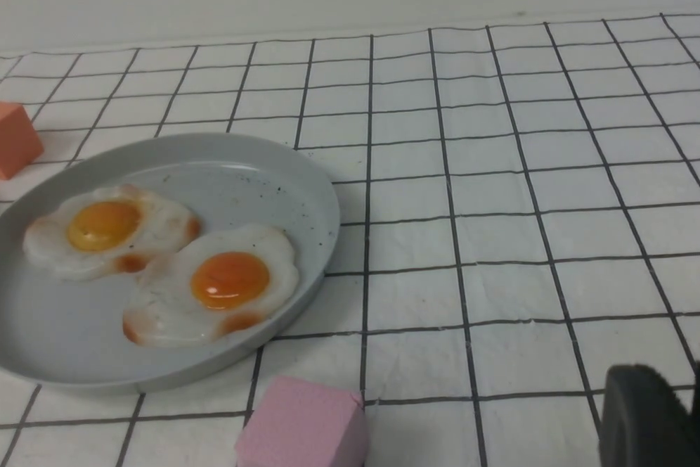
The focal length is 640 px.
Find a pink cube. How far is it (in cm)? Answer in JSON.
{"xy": [302, 444], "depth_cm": 22.0}
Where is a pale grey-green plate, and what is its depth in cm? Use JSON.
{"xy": [40, 325], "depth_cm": 30.7}
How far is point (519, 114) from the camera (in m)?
0.43
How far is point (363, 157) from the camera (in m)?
0.40
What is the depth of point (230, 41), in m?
0.53
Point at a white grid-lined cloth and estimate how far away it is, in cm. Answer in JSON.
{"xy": [590, 170], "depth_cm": 38.2}
